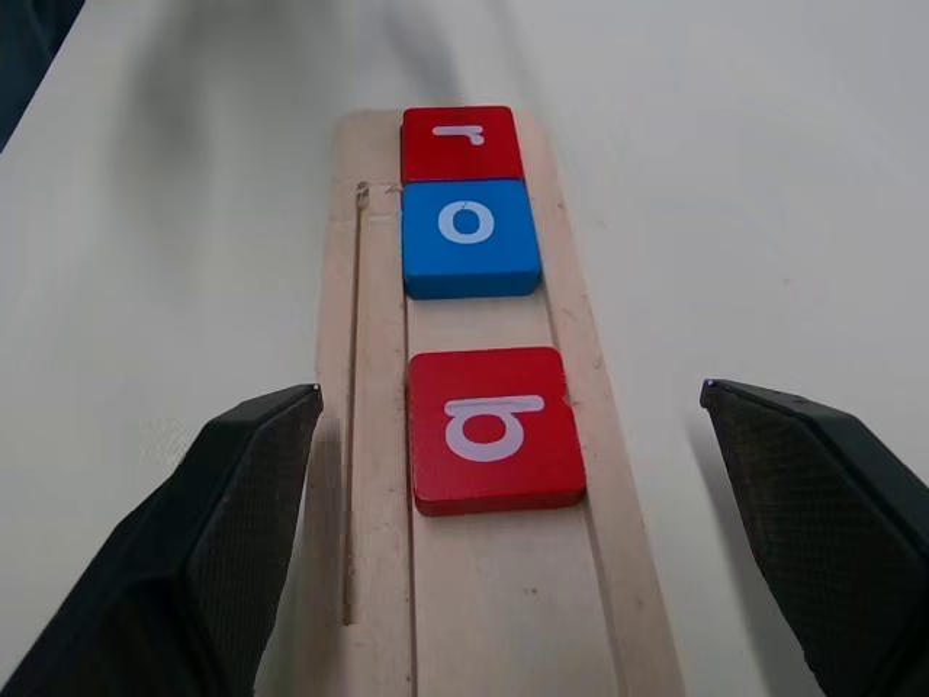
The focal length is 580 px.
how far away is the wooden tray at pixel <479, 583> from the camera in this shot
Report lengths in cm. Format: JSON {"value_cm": 10.2}
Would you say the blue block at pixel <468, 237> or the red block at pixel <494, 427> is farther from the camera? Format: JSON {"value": "blue block"}
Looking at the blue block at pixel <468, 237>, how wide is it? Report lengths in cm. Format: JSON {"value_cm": 3.2}
